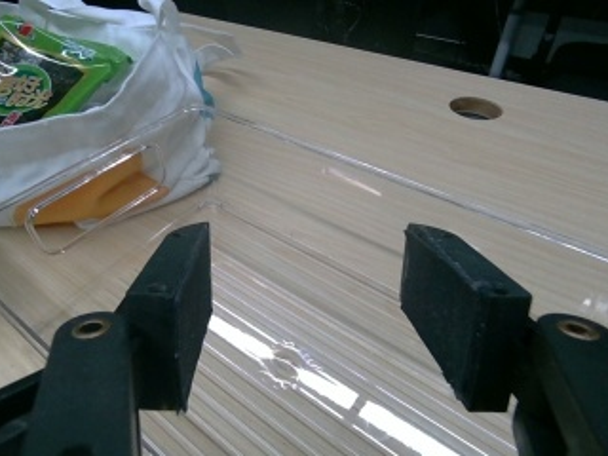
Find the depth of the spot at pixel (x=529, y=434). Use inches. Around 2.7 inches
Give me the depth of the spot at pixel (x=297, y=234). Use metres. Around 0.283 metres
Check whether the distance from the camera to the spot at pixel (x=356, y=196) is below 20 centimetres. No
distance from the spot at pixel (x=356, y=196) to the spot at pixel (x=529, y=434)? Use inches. Around 9.9 inches
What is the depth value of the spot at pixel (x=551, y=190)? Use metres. Around 0.323 metres
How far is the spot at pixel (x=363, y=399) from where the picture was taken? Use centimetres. Around 19.9 centimetres
